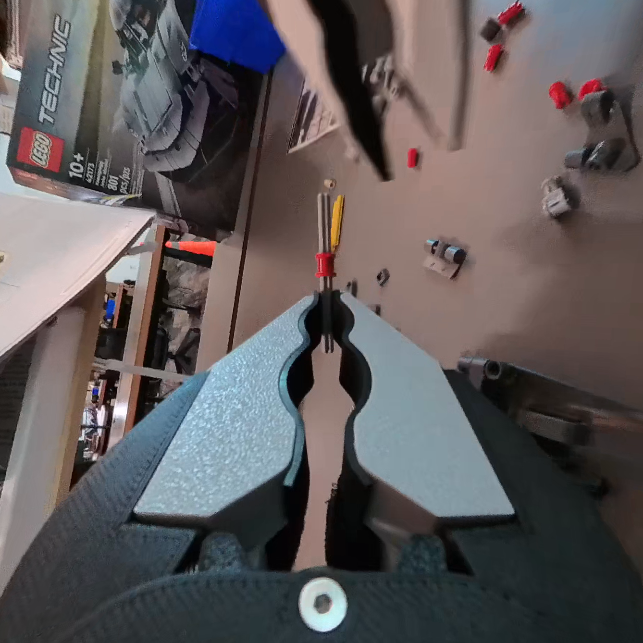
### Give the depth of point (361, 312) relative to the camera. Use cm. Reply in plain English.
From the viewpoint of this photo, point (361, 312) is 11.7 cm away.

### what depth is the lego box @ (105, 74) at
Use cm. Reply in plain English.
The camera depth at the lego box @ (105, 74) is 47.6 cm.

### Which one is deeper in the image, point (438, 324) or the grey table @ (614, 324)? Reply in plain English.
Ranking the grey table @ (614, 324) and point (438, 324) by depth, the farther comes out as point (438, 324).

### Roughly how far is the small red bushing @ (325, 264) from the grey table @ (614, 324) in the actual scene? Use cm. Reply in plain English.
The vector from the small red bushing @ (325, 264) to the grey table @ (614, 324) has a length of 10.0 cm.

